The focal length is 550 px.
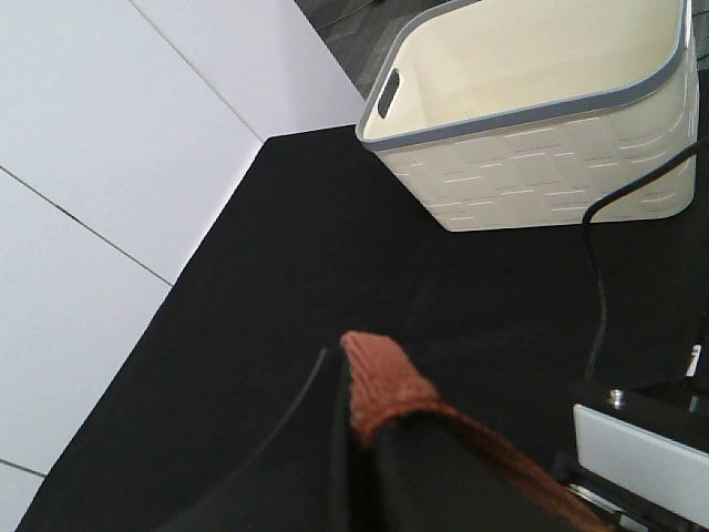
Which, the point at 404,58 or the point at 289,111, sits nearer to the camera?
the point at 404,58

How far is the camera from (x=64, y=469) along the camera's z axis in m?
0.99

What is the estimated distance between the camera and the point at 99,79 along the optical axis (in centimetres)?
99.7

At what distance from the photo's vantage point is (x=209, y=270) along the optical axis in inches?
43.26

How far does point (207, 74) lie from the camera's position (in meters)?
1.17

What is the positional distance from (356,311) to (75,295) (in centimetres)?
56.2

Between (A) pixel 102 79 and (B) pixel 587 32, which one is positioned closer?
(B) pixel 587 32

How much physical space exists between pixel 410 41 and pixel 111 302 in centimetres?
74.3

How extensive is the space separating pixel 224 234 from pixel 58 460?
1.697ft

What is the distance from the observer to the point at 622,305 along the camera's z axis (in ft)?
1.90

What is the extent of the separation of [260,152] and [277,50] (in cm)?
25.0

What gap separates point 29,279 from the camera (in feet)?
3.13

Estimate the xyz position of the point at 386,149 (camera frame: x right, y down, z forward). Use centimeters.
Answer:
(4.2, -11.6, 68.4)

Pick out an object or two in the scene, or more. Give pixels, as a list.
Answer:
- cream bin [532,111]

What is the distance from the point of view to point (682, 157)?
53.3 cm

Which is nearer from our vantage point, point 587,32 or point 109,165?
point 587,32

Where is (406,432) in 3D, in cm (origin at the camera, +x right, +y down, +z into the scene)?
(0.8, 2.9, 8.2)

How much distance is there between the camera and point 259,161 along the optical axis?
49.37 inches
